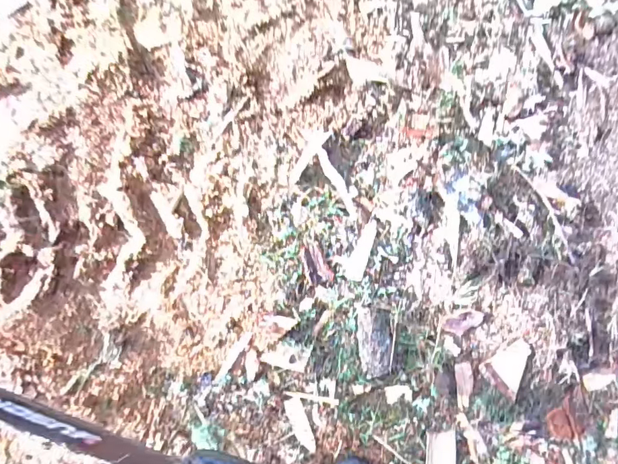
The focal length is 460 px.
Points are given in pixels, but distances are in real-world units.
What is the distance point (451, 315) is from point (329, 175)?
0.416m

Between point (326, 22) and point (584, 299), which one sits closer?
point (584, 299)

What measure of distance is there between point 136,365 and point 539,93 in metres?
1.141

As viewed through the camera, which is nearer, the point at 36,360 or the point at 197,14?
the point at 36,360

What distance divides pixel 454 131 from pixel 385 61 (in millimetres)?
231

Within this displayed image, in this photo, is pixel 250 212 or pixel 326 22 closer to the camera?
pixel 250 212

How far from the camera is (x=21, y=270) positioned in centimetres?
94.7

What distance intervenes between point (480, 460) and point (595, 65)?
1.059m

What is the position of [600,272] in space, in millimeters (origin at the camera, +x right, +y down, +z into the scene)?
(698, 96, 1015)

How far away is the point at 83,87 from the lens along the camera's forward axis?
102.8cm

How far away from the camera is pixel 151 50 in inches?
41.46

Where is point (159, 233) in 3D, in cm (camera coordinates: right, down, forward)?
(-29.7, 0.5, 97.7)

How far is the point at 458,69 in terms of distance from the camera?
1.117 meters

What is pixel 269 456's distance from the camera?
971 mm

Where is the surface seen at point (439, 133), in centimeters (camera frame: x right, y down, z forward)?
(30.9, -22.8, 105.2)

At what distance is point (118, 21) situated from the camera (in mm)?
1069

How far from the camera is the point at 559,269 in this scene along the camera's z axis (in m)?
1.007

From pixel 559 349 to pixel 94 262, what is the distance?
0.994 meters

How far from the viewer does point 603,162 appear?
1127mm

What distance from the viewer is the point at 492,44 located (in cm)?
114.8

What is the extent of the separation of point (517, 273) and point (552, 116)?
0.434 metres
